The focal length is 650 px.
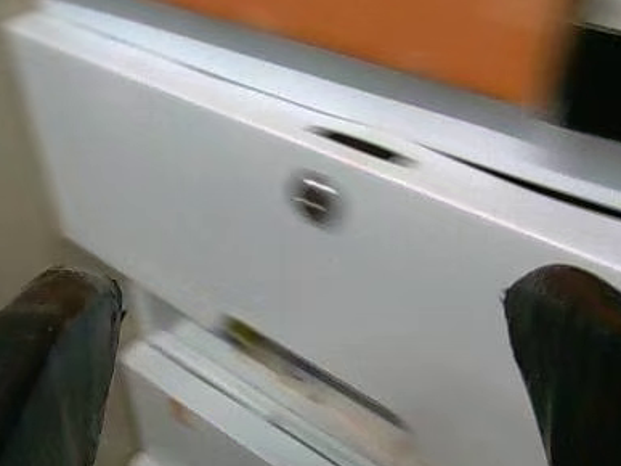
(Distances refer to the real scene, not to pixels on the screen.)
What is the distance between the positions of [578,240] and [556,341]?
12.1 cm

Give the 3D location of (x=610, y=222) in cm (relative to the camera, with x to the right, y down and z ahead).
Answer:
(9.0, -0.3, 20.4)

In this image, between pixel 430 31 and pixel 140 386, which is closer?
pixel 430 31

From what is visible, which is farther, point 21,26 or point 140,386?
point 140,386

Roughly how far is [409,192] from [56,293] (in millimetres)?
157

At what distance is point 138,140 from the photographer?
0.966 feet

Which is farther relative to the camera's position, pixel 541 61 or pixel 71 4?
pixel 71 4

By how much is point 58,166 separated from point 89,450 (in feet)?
0.975

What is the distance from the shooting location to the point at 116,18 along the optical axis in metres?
0.294

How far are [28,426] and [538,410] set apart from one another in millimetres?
71

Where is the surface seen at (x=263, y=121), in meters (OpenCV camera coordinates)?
(-0.018, -0.042, 0.248)

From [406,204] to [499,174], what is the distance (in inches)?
1.26

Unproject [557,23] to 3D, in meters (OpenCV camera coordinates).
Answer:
(0.066, -0.056, 0.183)

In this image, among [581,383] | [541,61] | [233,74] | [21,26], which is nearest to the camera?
[581,383]

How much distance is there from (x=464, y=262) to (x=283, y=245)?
0.079 meters

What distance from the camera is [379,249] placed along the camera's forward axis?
242 millimetres

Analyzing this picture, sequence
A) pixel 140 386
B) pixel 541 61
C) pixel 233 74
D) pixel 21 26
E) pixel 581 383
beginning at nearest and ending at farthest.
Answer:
pixel 581 383
pixel 541 61
pixel 233 74
pixel 21 26
pixel 140 386

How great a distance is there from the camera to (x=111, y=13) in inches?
11.64

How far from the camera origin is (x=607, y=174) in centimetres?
20.6

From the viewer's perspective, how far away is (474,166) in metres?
0.226

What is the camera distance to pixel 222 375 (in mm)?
453

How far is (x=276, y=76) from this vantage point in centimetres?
25.3

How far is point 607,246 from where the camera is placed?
19.9cm
